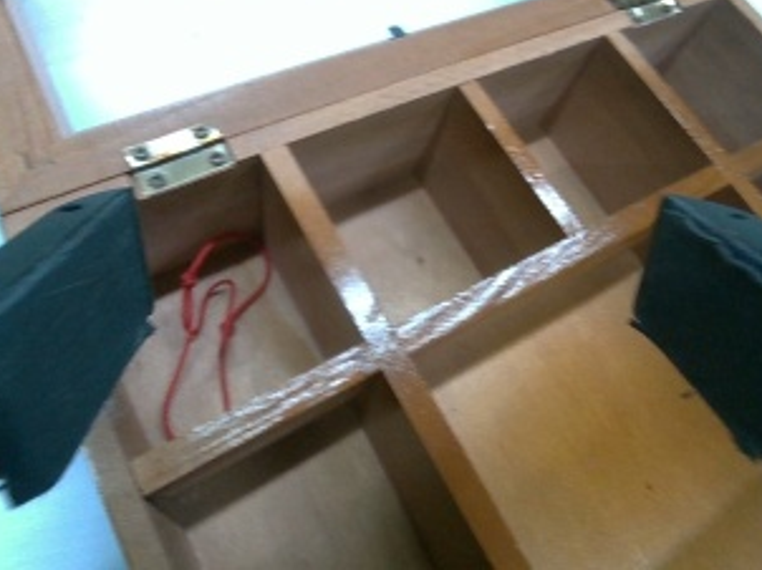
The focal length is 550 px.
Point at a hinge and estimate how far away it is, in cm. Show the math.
Position in the image: (175, 160)
Endpoints: (132, 173), (223, 143)
Apparent span = √((223 − 132)² + (173 − 143)²) = 96 px
Actual span ≈ 2.4 cm
Depth = focal length × actual span ÷ apparent span = 550 × 2.4 ÷ 96 = 13.8 cm
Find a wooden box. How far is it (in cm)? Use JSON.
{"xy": [432, 170], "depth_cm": 19.6}
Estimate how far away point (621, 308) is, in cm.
20.0
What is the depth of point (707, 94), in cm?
22.5
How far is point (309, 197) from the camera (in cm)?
14.0
